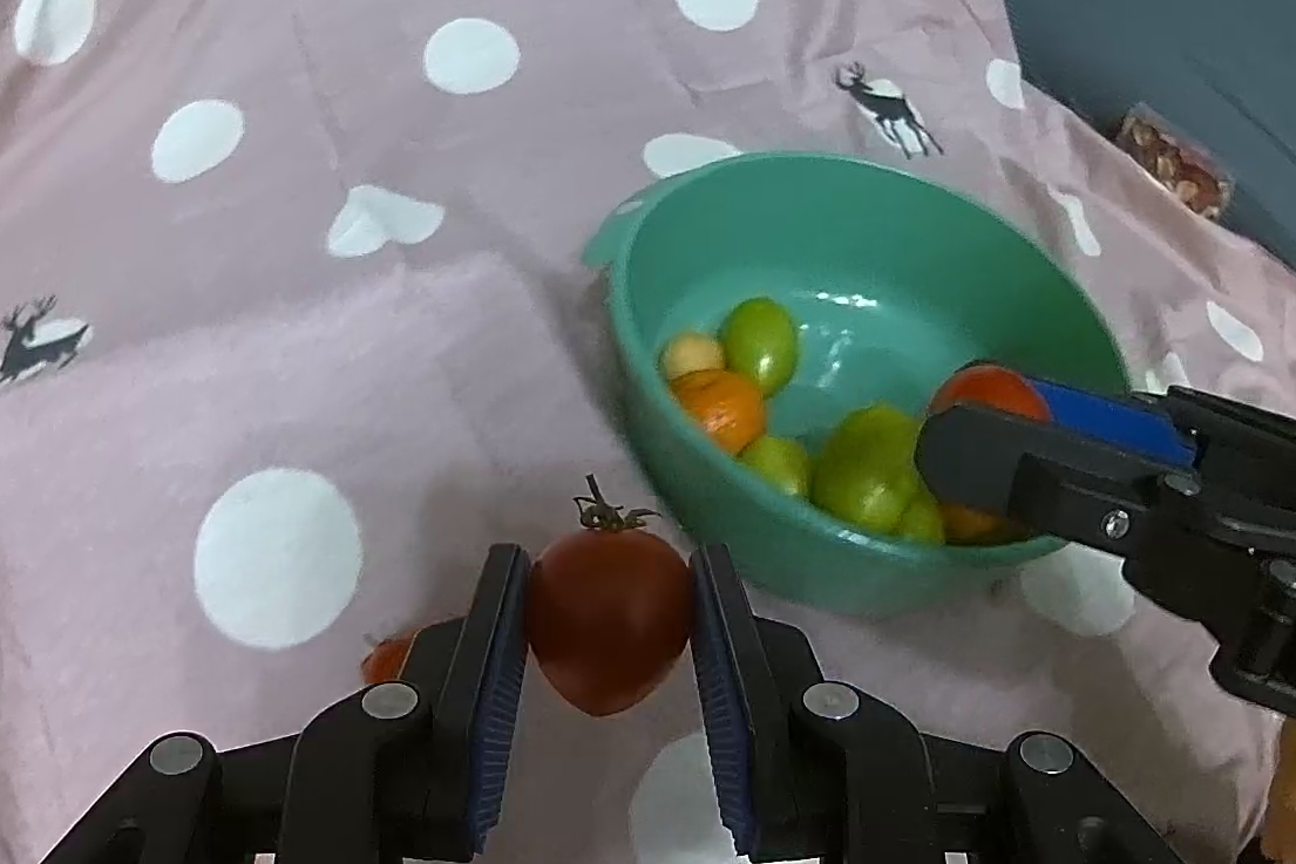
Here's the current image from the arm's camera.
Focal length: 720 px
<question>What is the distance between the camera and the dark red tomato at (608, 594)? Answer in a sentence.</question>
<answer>In camera coordinates, the dark red tomato at (608, 594) has a depth of 10.6 centimeters.</answer>
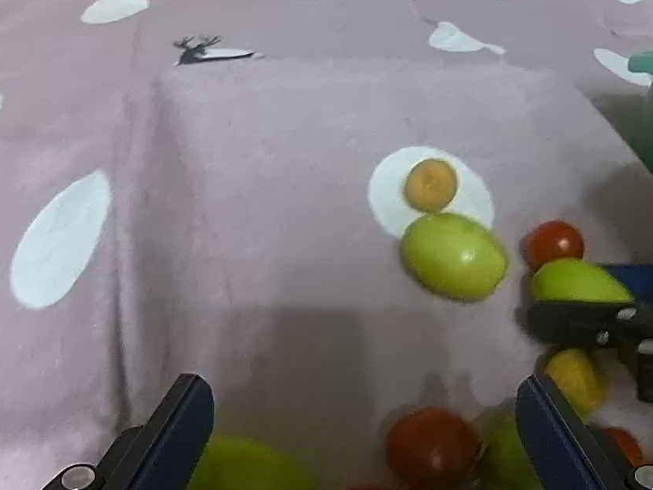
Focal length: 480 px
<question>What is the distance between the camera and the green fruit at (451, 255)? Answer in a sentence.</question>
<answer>In camera coordinates, the green fruit at (451, 255) has a depth of 19.5 centimeters.</answer>
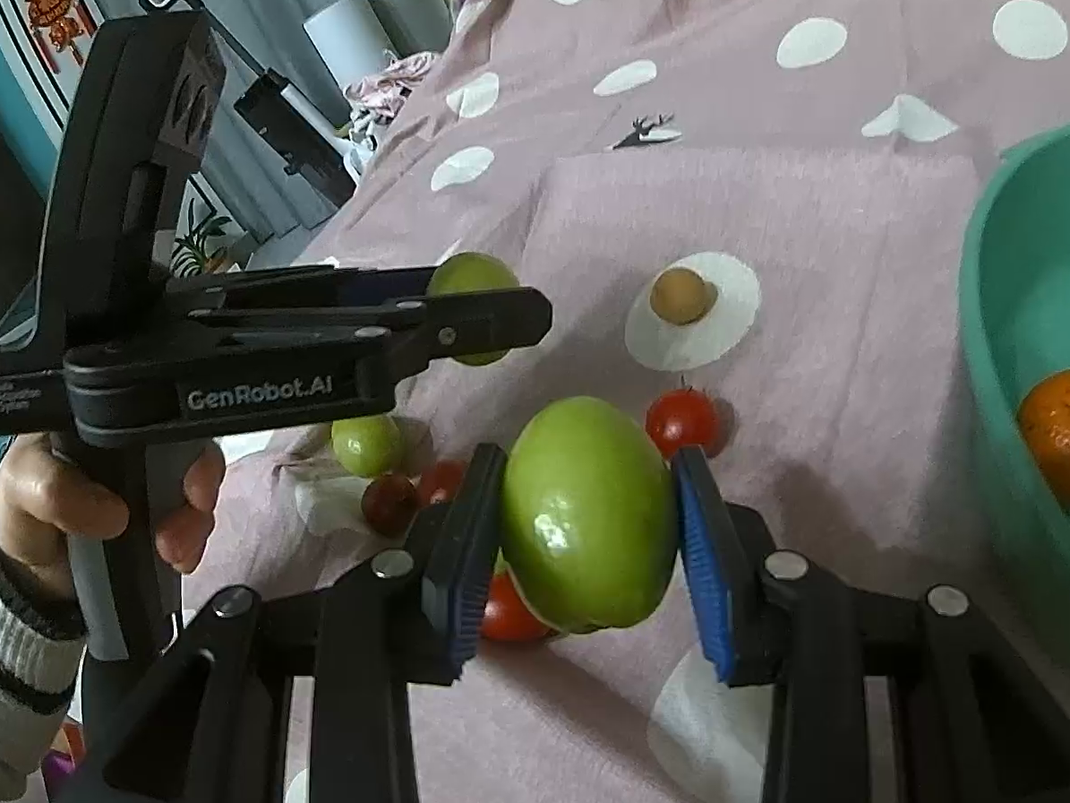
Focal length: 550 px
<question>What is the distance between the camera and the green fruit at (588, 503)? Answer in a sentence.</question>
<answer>In camera coordinates, the green fruit at (588, 503) has a depth of 9.5 centimeters.</answer>
